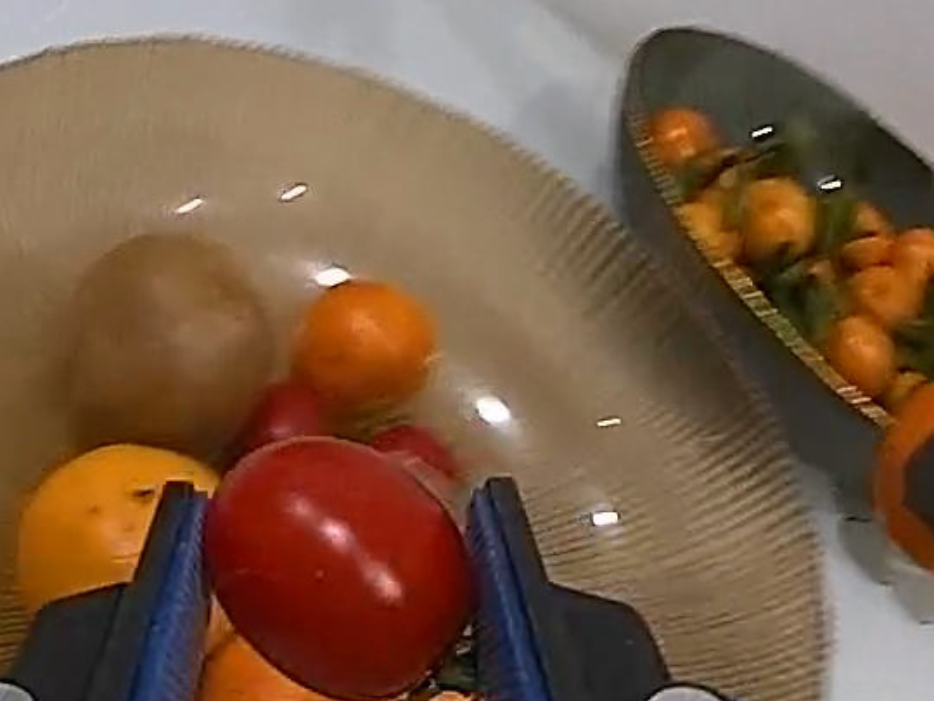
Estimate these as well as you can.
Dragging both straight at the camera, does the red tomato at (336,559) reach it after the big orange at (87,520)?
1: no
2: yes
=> 1
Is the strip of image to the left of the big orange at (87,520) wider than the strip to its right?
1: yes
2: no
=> 2
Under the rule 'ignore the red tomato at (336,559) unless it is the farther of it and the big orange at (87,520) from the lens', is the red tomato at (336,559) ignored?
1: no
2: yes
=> 2
